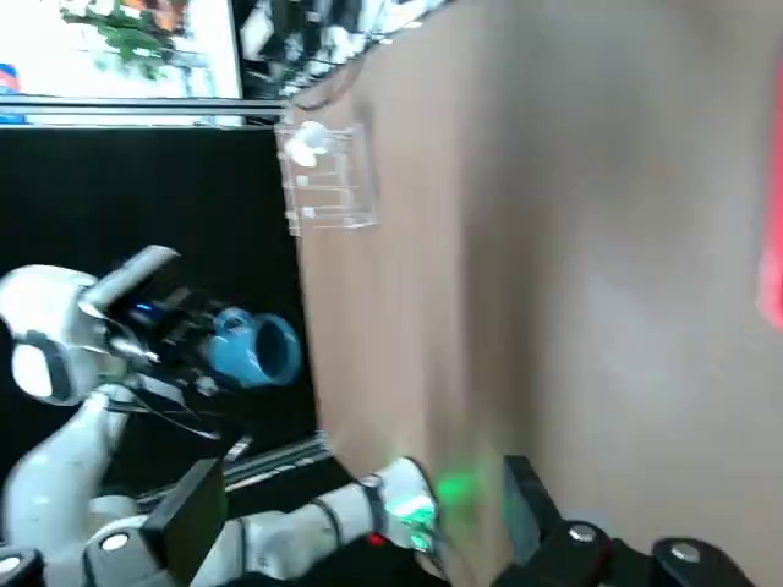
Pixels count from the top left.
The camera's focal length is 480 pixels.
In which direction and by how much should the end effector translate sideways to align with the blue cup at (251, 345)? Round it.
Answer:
0.13m left
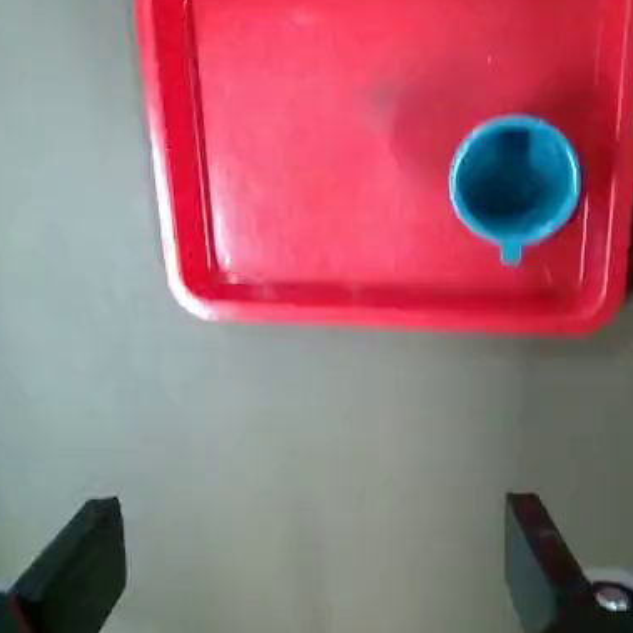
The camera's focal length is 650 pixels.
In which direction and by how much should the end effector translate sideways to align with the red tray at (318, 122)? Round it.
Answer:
0.02m left
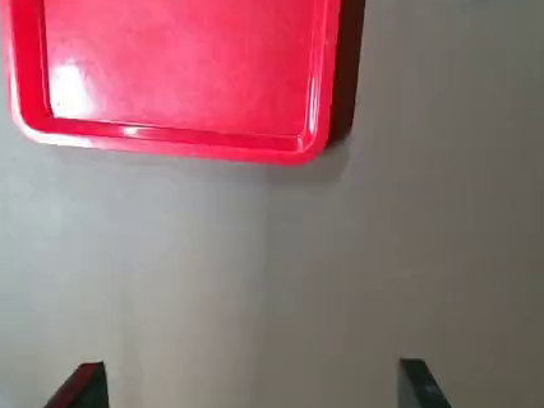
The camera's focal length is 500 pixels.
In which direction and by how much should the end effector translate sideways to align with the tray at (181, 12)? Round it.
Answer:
0.09m left
